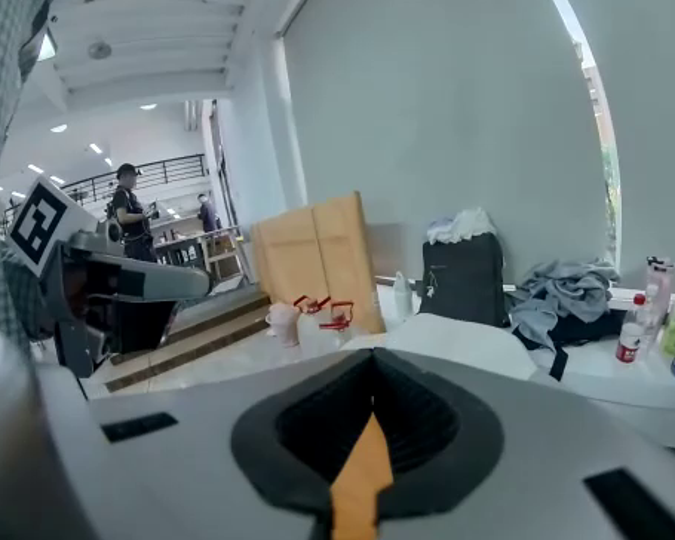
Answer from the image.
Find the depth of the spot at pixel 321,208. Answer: Roughly 116.7 centimeters
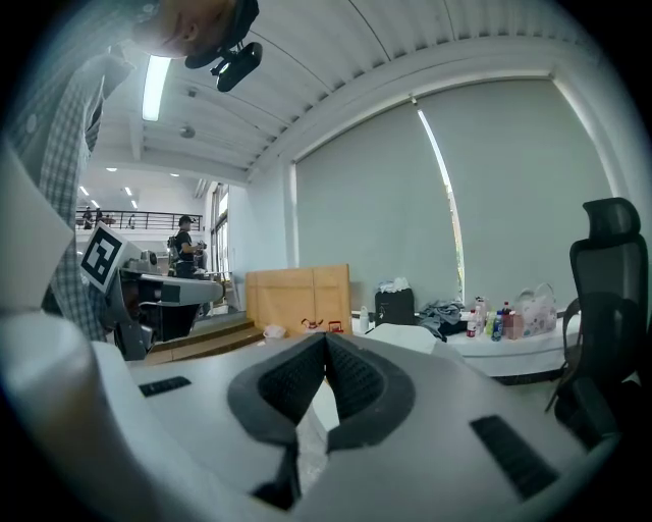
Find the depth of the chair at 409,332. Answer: Roughly 89.8 centimeters
